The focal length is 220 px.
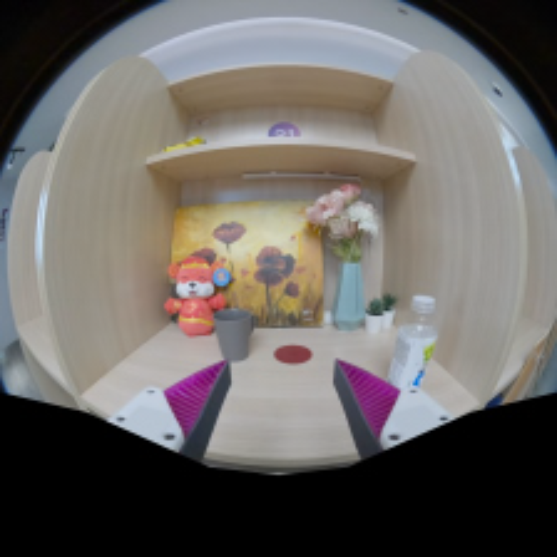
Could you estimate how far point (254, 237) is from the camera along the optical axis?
2.199 ft

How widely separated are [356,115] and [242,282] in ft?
2.553

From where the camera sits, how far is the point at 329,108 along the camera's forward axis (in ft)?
2.090

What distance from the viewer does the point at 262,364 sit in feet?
1.478

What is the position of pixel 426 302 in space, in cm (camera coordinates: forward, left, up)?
(26.1, -21.3, -3.5)

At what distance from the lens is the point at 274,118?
65.4cm

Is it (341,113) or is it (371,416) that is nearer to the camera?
(371,416)

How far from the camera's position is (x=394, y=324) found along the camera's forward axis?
633mm

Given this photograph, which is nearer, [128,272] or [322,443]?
[322,443]

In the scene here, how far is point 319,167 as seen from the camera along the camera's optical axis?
0.621 meters

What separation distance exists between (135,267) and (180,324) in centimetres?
20.3

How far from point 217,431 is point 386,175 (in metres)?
0.802

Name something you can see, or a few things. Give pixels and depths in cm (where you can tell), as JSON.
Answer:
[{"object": "clear plastic water bottle", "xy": [418, 339]}, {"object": "orange fox toy", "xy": [192, 297], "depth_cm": 57.1}, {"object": "flower painting", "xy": [262, 259], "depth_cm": 66.5}, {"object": "wooden desk", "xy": [279, 411], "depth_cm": 29.8}, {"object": "small potted plant", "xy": [381, 314], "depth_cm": 58.2}, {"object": "shelf", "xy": [279, 155], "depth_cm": 52.3}]

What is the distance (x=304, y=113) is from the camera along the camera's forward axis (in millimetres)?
646

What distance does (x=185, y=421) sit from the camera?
79 mm

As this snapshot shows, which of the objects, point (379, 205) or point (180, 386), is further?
point (379, 205)

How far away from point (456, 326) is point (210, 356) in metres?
0.558

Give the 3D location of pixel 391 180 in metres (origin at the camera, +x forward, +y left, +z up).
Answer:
(0.601, -0.374, 0.324)
